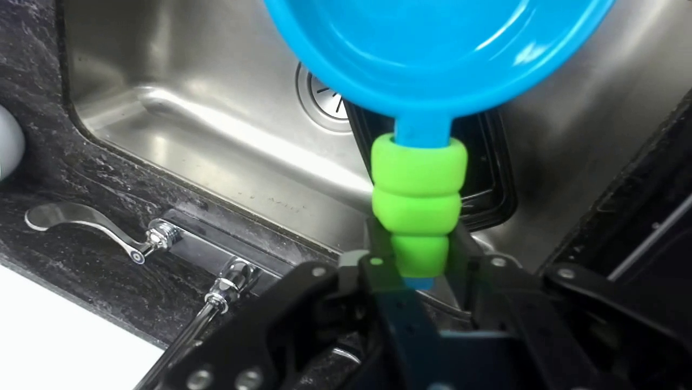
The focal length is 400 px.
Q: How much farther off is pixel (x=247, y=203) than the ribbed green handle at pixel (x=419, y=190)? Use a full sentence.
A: Pixel (x=247, y=203) sits deeper in the scene than the ribbed green handle at pixel (x=419, y=190), by 317 millimeters.
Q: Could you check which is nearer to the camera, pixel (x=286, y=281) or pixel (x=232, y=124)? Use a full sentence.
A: Comparing pixel (x=286, y=281) with pixel (x=232, y=124), the nearer to the camera is pixel (x=286, y=281).
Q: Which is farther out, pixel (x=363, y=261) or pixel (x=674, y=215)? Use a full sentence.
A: Between pixel (x=363, y=261) and pixel (x=674, y=215), the more distant from the lens is pixel (x=674, y=215).
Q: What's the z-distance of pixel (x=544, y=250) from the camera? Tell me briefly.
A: Along the camera's viewing axis, pixel (x=544, y=250) is 444 millimeters out.
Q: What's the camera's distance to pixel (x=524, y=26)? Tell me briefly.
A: Measured from the camera, pixel (x=524, y=26) is 144 millimeters away.
